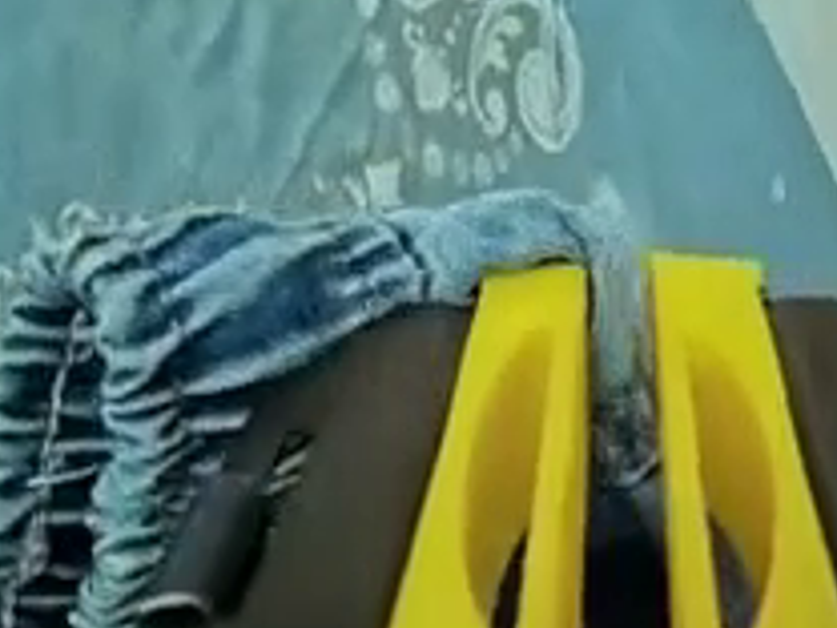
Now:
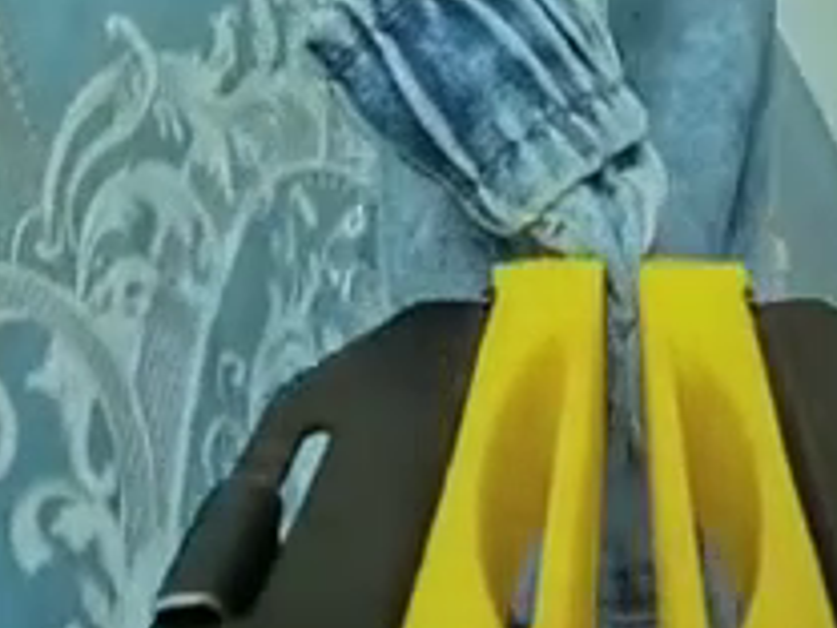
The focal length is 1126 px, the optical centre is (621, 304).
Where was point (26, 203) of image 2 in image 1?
out of view
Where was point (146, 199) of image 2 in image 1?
out of view
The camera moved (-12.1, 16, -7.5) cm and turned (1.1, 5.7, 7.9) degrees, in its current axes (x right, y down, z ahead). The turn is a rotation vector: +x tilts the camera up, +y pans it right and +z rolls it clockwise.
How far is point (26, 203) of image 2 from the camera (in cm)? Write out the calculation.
Same point in image 1: out of view, so can't triangulate
Depth ≈ 33.8 cm
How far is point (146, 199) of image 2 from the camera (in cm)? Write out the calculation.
Same point in image 1: out of view, so can't triangulate
Depth ≈ 39.0 cm
